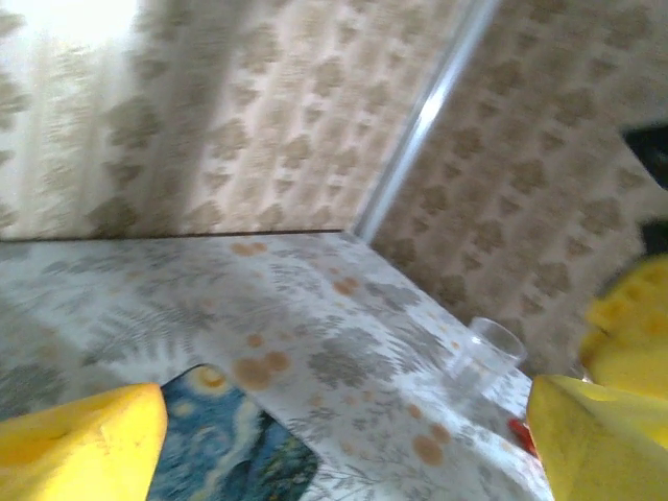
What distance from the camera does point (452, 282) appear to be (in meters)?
0.86

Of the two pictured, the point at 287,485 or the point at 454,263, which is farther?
the point at 454,263

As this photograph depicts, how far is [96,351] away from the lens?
0.39 metres

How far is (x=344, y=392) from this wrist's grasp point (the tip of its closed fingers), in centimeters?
42.2

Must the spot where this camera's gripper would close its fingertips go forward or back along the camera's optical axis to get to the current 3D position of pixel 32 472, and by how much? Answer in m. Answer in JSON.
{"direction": "back", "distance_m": 0.035}

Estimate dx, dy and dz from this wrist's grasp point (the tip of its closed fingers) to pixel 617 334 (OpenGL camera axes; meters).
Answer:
(0.116, -0.001, -0.075)

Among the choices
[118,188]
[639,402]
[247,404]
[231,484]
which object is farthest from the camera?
[118,188]

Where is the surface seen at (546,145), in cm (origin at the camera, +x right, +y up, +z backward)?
(38.0, 19.2, -73.5)

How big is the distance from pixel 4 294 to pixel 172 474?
0.29 m

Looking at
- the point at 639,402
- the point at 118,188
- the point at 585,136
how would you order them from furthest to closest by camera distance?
1. the point at 585,136
2. the point at 118,188
3. the point at 639,402

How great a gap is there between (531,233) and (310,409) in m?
0.54

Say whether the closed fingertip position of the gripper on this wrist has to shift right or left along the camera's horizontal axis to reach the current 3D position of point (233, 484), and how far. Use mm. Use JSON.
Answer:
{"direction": "left", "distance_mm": 70}

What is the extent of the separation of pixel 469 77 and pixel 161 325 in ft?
2.41

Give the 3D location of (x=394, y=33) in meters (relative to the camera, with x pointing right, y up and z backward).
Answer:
(0.098, 0.379, -0.705)

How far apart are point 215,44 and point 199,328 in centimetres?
35.2

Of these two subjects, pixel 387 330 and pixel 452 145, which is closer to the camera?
pixel 387 330

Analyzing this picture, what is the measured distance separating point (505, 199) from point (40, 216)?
74.9cm

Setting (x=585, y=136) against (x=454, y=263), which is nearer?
(x=585, y=136)

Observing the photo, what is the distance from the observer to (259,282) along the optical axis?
61.5cm

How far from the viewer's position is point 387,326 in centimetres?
66.8

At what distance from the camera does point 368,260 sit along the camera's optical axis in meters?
0.86

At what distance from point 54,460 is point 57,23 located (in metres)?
0.48

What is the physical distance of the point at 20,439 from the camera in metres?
0.07

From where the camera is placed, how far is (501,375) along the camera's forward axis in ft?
1.92

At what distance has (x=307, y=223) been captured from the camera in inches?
33.67

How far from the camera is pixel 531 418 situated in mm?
91

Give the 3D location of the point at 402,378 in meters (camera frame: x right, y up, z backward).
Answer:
(0.090, -0.177, -0.565)
